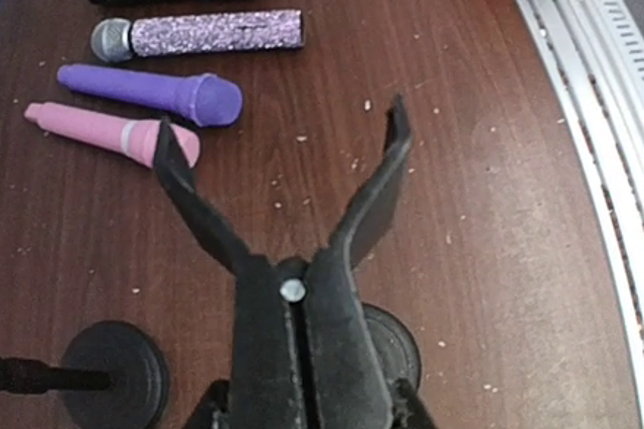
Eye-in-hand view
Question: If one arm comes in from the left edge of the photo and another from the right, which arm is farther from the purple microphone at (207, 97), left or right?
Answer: right

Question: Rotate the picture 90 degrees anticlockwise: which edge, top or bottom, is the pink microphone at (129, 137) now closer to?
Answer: bottom

